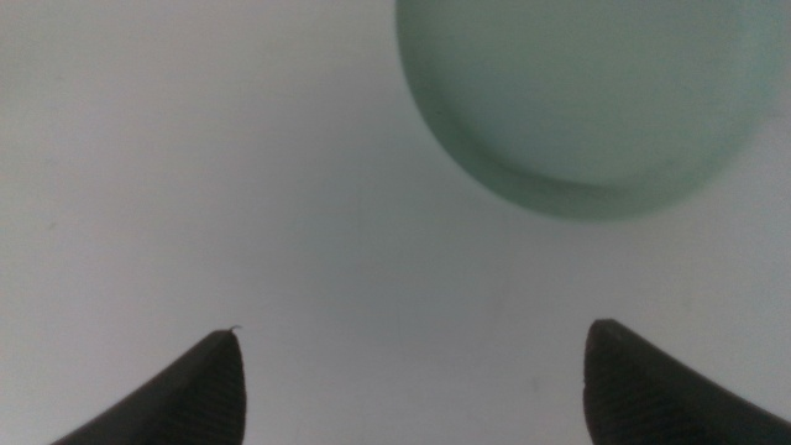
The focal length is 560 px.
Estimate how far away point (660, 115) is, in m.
0.277
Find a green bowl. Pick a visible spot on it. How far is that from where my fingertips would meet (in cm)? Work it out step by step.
Where the fingertips would meet: pixel (419, 359), depth ≈ 11.9 cm
Green bowl: pixel (593, 100), depth ≈ 27.5 cm
Forward = object depth − fingertip depth = 27.5 − 11.9 = 15.6 cm
Right of the fingertips ≈ 9.0 cm
Down from the fingertips ≈ -9.0 cm
Distance = √(forward² + right² + down²) = √(15.6² + 9.0² + (-9.0)²) = 20.1 cm
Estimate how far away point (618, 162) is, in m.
0.277
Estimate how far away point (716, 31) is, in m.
0.280
